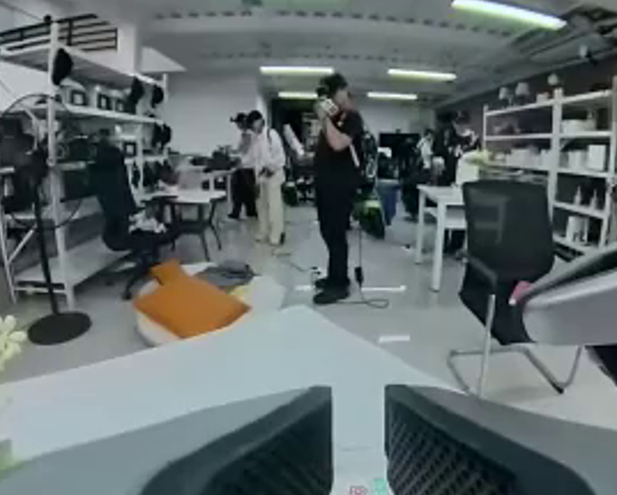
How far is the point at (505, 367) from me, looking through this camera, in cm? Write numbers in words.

one hundred seventy-one centimetres

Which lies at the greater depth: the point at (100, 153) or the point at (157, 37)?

the point at (157, 37)

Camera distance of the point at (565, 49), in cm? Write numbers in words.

three hundred forty-three centimetres

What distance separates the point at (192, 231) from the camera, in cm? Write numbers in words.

three hundred twenty-nine centimetres

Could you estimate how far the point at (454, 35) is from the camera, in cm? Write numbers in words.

four hundred eight centimetres

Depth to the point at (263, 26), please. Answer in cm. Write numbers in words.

four hundred sixteen centimetres

